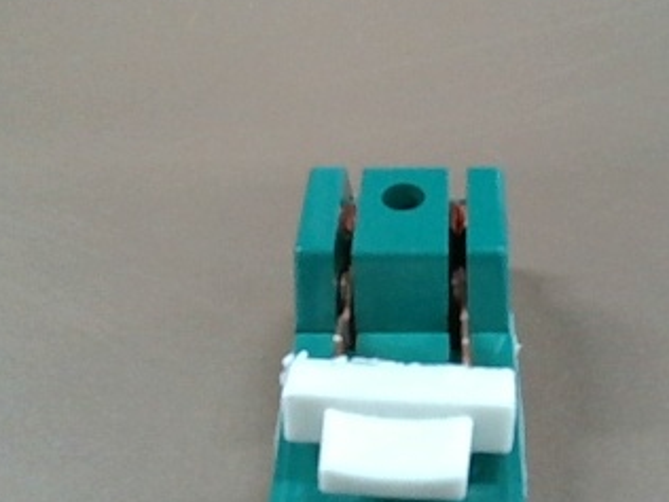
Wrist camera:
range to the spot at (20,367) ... 20.6 cm.
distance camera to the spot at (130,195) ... 25.4 cm.
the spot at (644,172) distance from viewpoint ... 24.0 cm.
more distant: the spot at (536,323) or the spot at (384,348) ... The spot at (536,323).
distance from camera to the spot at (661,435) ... 17.0 cm.
